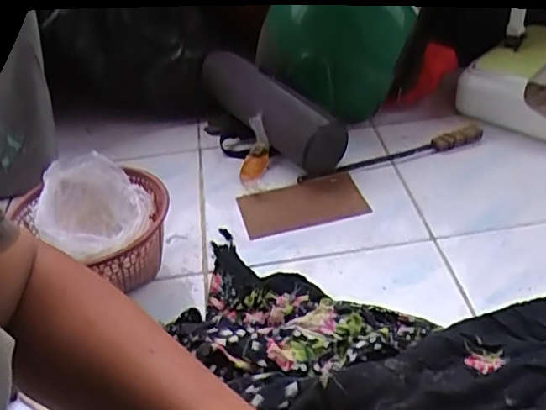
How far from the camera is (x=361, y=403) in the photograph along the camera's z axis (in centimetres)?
53.0

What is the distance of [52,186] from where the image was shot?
0.744 metres

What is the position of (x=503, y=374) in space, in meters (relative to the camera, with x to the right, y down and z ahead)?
(0.210, 0.154, 0.524)

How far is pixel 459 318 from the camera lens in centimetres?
63.0

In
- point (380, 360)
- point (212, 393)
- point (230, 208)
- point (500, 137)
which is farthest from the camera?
point (500, 137)

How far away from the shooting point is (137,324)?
0.334 meters

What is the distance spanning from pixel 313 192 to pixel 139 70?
438 millimetres

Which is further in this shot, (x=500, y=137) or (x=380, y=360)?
(x=500, y=137)

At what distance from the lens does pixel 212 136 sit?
41.23 inches

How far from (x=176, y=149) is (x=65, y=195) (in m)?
0.308

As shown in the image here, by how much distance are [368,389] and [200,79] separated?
0.717 m

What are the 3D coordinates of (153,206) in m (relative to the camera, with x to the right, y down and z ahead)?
(-0.154, 0.002, 0.739)

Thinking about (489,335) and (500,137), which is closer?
(489,335)

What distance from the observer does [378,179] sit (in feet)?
2.905

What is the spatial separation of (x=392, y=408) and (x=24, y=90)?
2.454ft

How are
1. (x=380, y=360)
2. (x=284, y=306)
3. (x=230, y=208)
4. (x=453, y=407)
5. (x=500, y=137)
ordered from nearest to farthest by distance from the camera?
(x=453, y=407) → (x=380, y=360) → (x=284, y=306) → (x=230, y=208) → (x=500, y=137)

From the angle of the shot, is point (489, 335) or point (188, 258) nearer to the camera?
point (489, 335)

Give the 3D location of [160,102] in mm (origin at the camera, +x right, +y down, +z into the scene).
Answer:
(-213, -192, 1085)

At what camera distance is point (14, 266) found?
12.84 inches

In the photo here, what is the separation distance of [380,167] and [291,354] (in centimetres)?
41.8

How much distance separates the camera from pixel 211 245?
792 millimetres

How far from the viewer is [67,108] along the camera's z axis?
1.066 m

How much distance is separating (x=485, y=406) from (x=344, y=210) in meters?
0.362
